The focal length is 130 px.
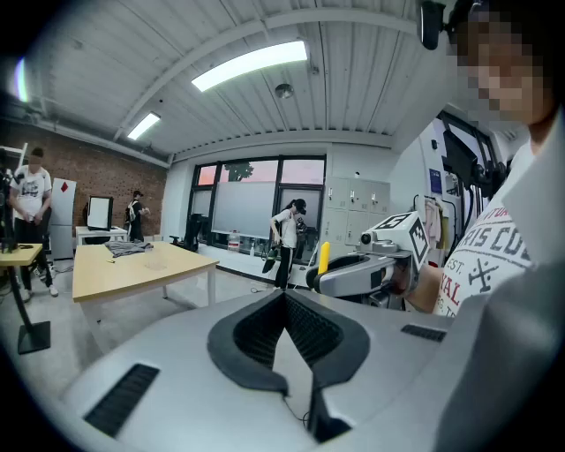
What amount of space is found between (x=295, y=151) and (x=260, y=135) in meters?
0.804

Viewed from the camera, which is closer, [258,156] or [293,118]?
[293,118]

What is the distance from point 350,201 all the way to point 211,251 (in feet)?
9.890

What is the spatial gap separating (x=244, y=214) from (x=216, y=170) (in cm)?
149.1

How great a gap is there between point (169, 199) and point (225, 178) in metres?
2.051

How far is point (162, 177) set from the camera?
3.290 meters

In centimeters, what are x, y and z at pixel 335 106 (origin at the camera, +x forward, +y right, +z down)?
(152.9, 78.7, -180.3)

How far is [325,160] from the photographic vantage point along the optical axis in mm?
2523

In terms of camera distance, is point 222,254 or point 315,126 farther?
point 222,254

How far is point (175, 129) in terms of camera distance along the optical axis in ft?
6.700

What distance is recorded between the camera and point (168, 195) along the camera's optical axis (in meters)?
3.330

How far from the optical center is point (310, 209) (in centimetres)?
260.8

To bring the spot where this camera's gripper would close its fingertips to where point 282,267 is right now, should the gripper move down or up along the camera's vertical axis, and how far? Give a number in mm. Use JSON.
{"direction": "down", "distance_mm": 591}

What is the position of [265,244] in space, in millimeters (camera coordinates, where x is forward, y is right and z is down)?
(2829, -391, 407)

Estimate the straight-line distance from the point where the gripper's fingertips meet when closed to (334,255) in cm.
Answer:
177.4

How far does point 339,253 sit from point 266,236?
62.38 inches

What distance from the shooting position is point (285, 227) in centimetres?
199.1

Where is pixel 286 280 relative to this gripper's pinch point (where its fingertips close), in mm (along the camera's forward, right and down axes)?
(1935, 40, 816)

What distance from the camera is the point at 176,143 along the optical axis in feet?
8.502

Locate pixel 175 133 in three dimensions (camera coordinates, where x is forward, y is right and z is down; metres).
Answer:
(2.202, -2.495, -2.136)

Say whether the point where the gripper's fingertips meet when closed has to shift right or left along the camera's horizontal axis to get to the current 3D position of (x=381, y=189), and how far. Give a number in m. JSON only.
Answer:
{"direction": "right", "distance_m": 1.366}

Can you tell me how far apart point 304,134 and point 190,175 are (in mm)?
3286

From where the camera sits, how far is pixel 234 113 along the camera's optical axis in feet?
5.970

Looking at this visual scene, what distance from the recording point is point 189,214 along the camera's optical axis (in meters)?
3.392

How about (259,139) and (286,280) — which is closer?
(286,280)
